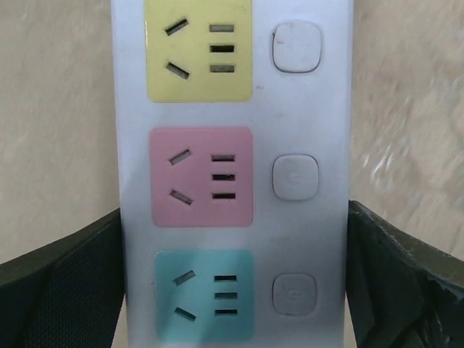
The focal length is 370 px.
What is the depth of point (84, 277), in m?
0.094
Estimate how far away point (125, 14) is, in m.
0.110
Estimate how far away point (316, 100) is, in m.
0.116
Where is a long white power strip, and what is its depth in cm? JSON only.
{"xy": [233, 8], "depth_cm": 11.1}
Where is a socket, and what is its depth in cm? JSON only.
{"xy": [203, 277], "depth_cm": 12.4}
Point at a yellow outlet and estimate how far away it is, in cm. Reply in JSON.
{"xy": [198, 25], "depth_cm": 11.1}
